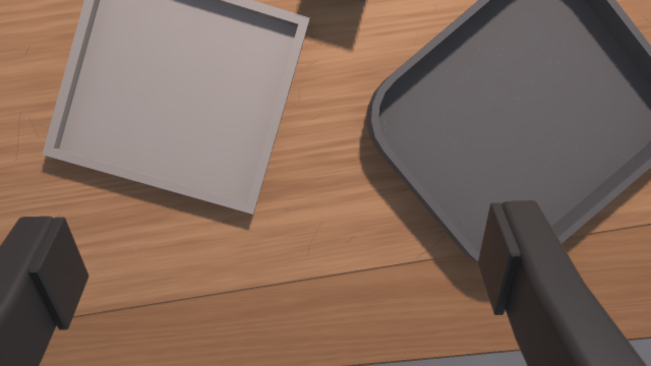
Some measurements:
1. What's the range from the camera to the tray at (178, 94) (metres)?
0.318 meters
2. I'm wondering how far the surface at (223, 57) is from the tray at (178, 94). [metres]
0.032 meters
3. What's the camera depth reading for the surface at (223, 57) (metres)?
0.318 meters
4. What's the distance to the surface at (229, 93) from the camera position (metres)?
0.319 meters
